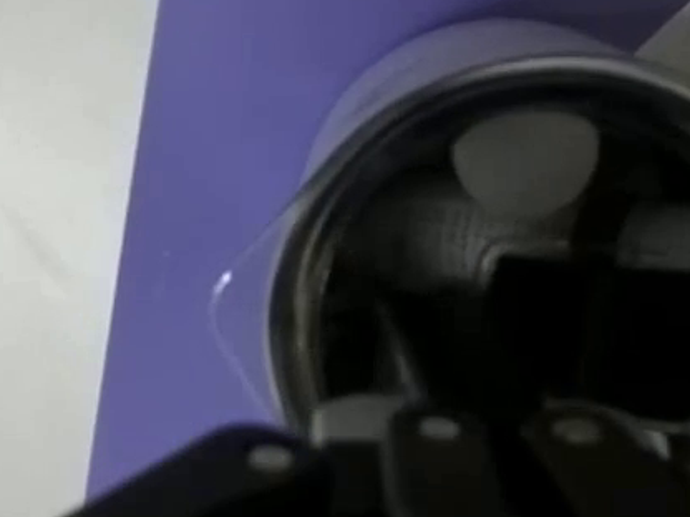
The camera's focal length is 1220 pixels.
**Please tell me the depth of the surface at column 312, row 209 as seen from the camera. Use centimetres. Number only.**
18.4

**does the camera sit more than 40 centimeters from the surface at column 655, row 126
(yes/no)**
no

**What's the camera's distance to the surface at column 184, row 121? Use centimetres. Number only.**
28.2

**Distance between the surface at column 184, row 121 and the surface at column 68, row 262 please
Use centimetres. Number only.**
4.6

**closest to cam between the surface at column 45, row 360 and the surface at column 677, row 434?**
surface at column 677, row 434

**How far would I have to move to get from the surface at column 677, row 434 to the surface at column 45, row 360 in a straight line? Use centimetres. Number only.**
16.2

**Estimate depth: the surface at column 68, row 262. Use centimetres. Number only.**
29.3

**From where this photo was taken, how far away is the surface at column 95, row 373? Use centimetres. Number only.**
30.0

